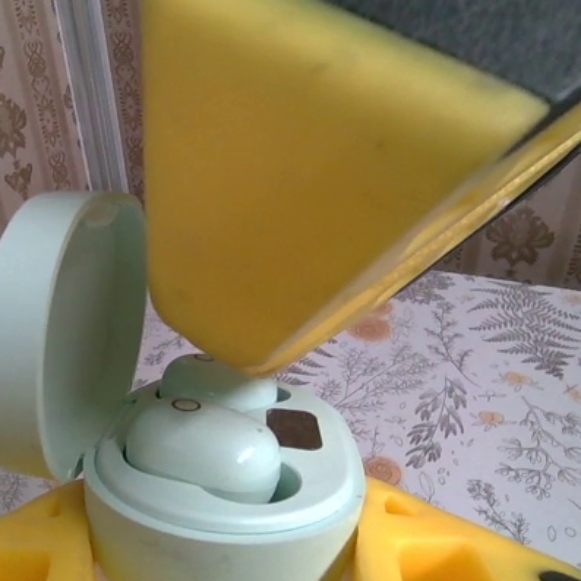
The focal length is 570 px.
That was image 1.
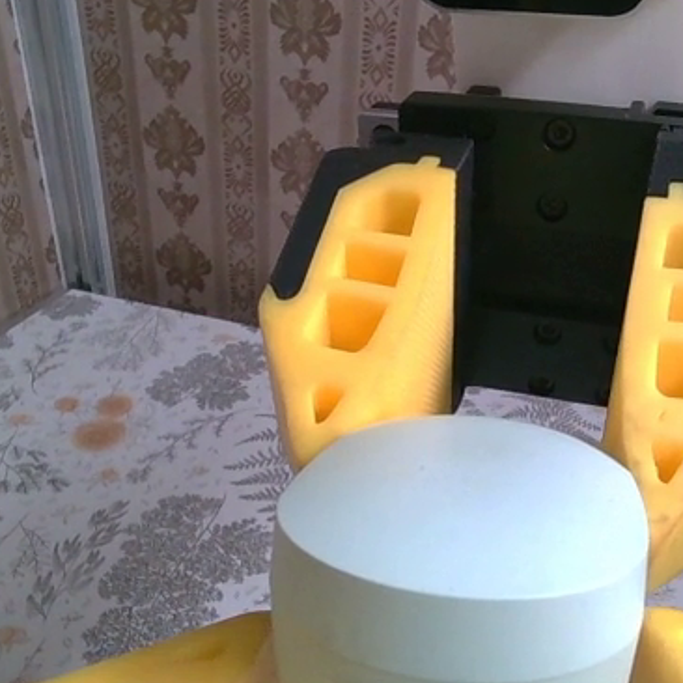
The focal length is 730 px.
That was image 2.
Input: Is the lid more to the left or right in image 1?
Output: left
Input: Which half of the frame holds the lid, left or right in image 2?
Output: right
